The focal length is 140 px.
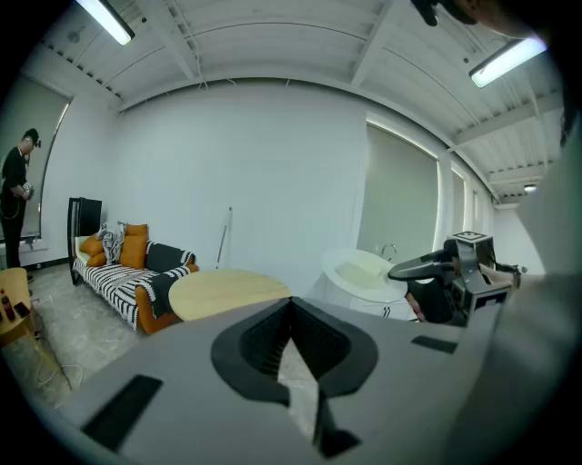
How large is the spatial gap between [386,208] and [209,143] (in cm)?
194.0

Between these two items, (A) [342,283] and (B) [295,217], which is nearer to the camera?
(A) [342,283]

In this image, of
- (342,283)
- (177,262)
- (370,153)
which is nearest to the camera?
(342,283)

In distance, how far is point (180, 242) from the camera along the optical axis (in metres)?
1.182

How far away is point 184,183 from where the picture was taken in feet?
3.768

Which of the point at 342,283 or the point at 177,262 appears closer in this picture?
the point at 342,283

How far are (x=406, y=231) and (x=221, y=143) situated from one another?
2177 mm

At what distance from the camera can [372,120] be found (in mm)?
1221

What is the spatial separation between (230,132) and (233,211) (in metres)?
0.827

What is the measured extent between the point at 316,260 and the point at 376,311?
25.64 inches

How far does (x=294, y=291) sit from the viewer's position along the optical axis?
1256 mm

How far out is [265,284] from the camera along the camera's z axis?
2.441ft

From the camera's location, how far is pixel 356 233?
4.086ft

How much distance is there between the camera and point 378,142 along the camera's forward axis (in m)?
1.212

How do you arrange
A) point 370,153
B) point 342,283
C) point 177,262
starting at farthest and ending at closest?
point 370,153 → point 177,262 → point 342,283

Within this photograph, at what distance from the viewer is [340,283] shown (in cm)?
17.8

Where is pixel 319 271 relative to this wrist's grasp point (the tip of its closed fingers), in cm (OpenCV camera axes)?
(26.0, 31.9, 114.4)

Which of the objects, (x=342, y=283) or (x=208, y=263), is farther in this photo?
(x=208, y=263)

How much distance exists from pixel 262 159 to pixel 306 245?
0.902 m

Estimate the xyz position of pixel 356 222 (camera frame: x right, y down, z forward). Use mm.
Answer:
(619, -94, 1240)

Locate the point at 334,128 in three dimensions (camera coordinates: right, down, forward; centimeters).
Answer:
(44.1, -106.7, 118.3)

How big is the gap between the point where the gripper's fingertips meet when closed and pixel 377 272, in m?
0.161

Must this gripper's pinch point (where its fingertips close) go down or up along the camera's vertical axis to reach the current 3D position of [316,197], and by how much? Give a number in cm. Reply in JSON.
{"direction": "up", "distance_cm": 36.6}

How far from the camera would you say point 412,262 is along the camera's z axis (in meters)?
0.175

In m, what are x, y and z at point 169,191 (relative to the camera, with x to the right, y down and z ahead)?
(-1.290, -0.433, 1.144)

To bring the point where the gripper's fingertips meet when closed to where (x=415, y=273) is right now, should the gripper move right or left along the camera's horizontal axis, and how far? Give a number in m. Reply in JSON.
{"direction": "right", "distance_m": 0.179}

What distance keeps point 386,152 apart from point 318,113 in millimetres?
860
